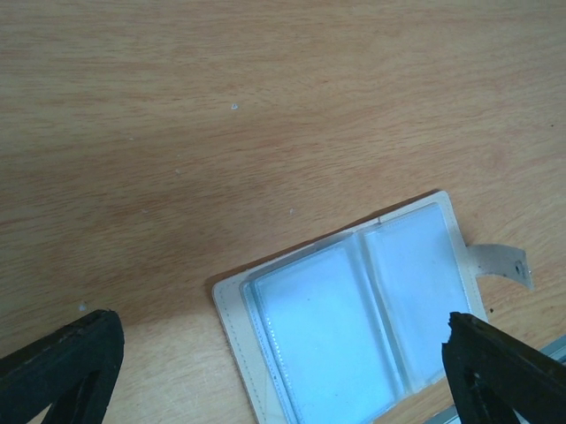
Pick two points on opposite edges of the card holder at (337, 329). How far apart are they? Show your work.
True span ≈ 9.8 cm
Edges: (335, 235), (401, 399)
Span in pixels = sqrt((401 - 335)^2 + (399 - 235)^2) = 177 px
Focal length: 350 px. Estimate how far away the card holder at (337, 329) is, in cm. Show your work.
Distance from the camera = focal length * true span / span in pixels = 350 * 9.8 / 177 = 19.4 cm
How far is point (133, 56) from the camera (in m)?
0.158
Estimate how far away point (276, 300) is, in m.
0.167
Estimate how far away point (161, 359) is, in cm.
15.3
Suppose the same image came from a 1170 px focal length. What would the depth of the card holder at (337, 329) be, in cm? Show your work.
Distance from the camera = focal length * true span / span in pixels = 1170 * 9.8 / 177 = 64.8 cm
